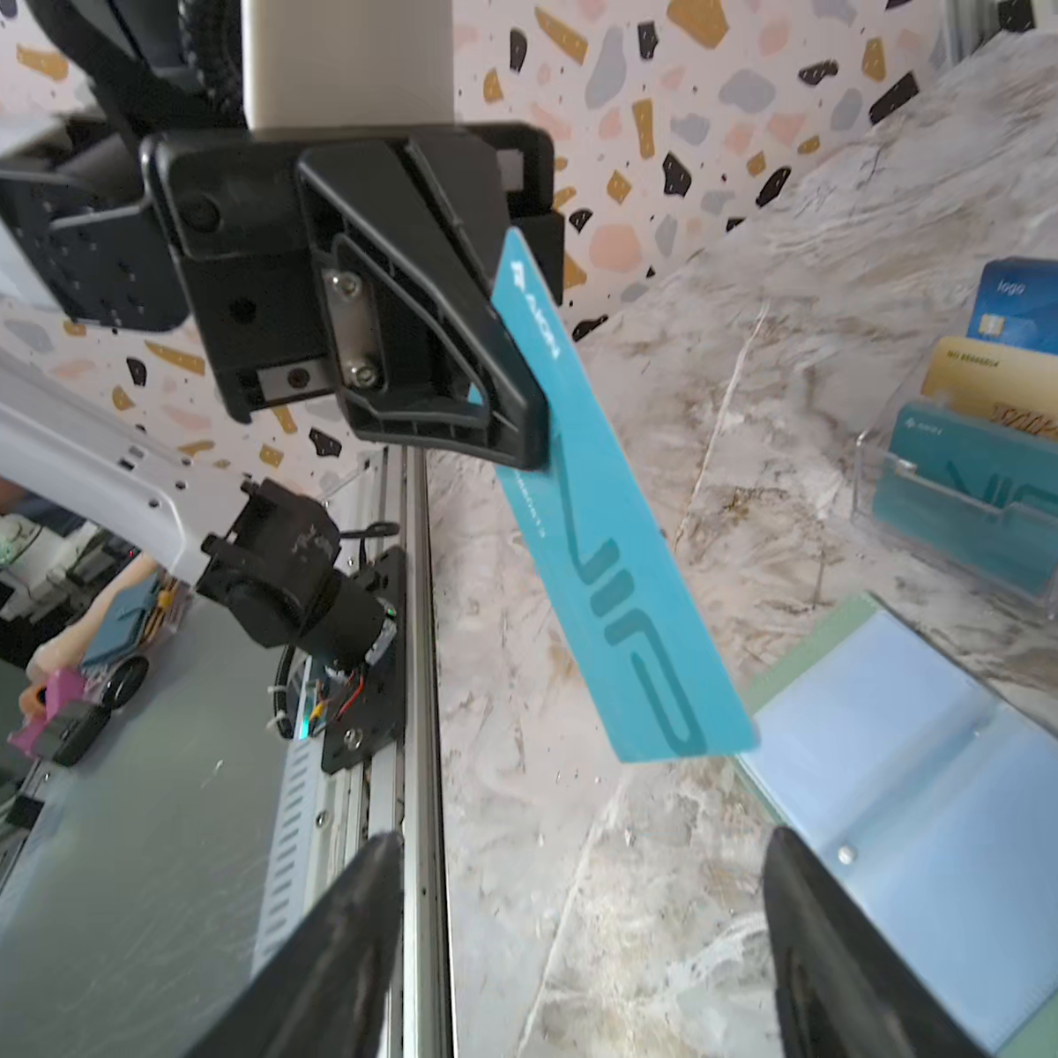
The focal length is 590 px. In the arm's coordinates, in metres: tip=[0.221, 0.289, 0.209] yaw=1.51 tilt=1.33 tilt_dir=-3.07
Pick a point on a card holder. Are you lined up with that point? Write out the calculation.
Card holder: pixel (965, 826)
Going straight down, the gripper lands at: (834, 1054)
Error right in the image ≈ 0.069 m
Error up in the image ≈ 0.055 m
Image right, in the arm's axes = (cos(yaw), sin(yaw)) = (cos(1.51), sin(1.51)) = (0.061, 0.998)
Image up, in the arm's axes = (-sin(yaw), cos(yaw)) = (-0.998, 0.061)
Move = error right × image right + error up × image up = 0.069 × (0.061, 0.998) + 0.055 × (-0.998, 0.061) = (-0.051, 0.072) m
New position = tip + move = (0.221, 0.289) + (-0.051, 0.072) = (0.170, 0.361) m
Length of the move = √((-0.051)² + 0.072²) = 0.088 m
Lined up (within 0.02 m)? 0.088 ≥ 0.02, so no
